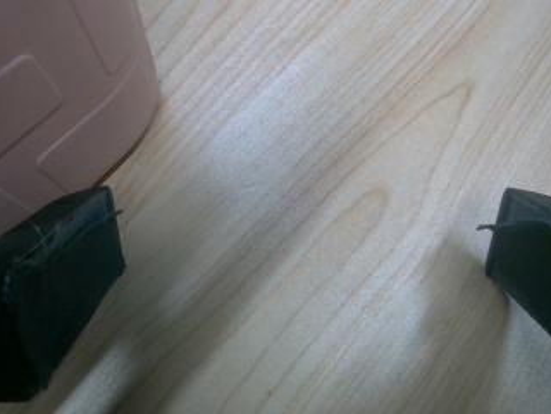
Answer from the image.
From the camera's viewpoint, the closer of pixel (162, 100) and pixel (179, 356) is pixel (179, 356).
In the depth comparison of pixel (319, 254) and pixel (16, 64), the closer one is pixel (16, 64).
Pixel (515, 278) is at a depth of 0.077 m.
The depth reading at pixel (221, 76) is 0.119 m.
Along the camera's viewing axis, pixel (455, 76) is 0.121 m out.
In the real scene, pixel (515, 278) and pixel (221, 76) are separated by 0.097 m, point to point.
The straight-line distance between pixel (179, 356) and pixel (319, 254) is 0.042 m.
